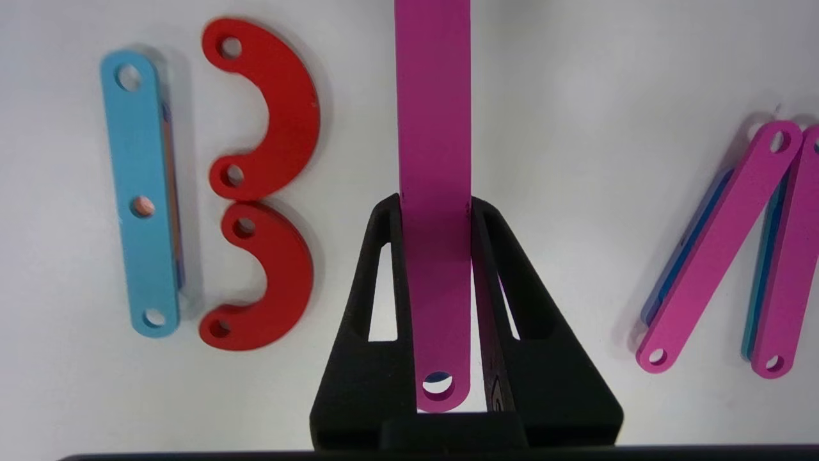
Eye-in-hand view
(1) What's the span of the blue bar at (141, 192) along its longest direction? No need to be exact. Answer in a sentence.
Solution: Measured along its longest side, the blue bar at (141, 192) is about 119 mm.
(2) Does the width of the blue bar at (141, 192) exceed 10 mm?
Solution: yes
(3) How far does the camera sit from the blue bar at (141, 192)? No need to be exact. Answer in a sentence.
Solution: The distance from the camera to the blue bar at (141, 192) is 166 mm.
